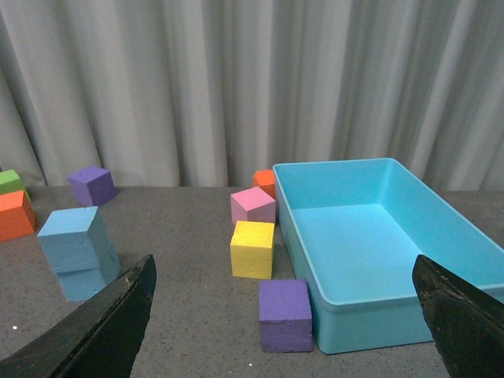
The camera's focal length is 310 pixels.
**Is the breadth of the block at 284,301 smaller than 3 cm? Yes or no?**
No.

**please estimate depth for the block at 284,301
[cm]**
Roughly 36 cm.

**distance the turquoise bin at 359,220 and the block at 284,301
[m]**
Roughly 0.30 m.

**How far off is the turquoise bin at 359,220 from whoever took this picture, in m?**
Roughly 0.59 m.

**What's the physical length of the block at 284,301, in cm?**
Roughly 8 cm.

